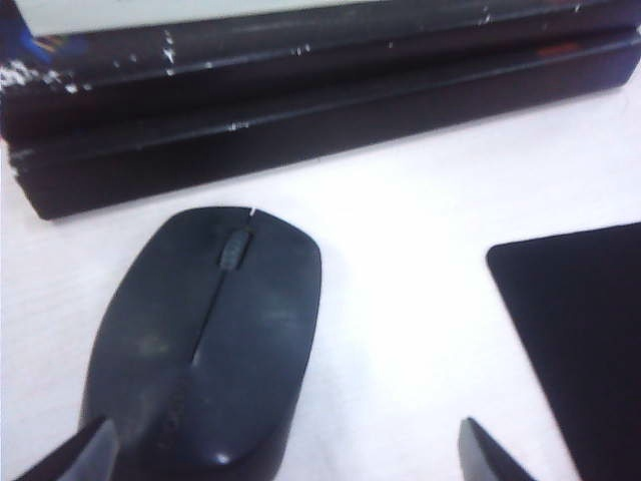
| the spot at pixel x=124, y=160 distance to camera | 6.2 inches |
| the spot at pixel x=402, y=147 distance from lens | 8.2 inches |
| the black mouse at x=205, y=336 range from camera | 4.8 inches |
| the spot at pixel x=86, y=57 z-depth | 5.6 inches |
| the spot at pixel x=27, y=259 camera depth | 6.2 inches |
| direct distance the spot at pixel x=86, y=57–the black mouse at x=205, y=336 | 3.7 inches |
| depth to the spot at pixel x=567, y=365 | 6.6 inches |
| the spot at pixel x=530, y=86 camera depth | 8.6 inches |
